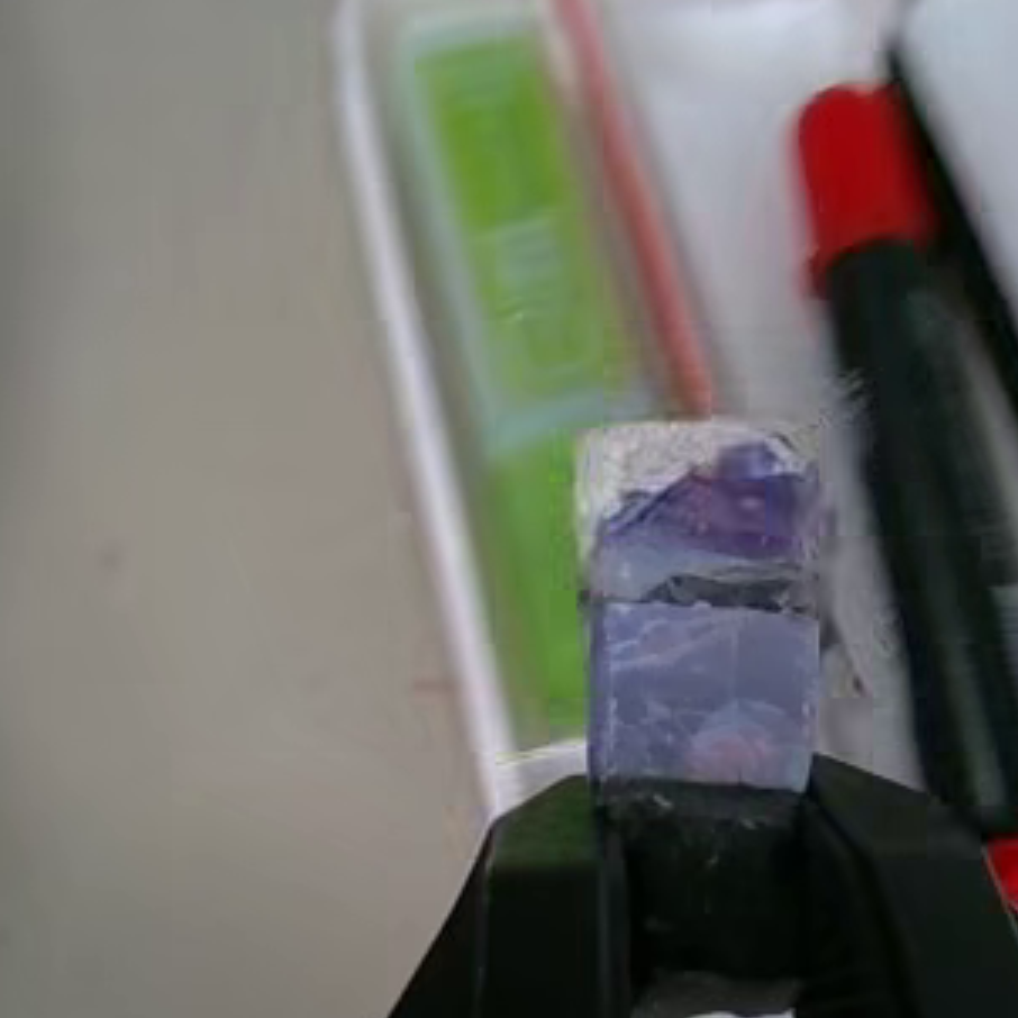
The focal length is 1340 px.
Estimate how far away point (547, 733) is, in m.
0.180
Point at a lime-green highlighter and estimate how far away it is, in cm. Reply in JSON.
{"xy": [547, 369], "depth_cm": 18.8}
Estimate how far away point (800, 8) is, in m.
0.221
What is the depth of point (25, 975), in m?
0.171
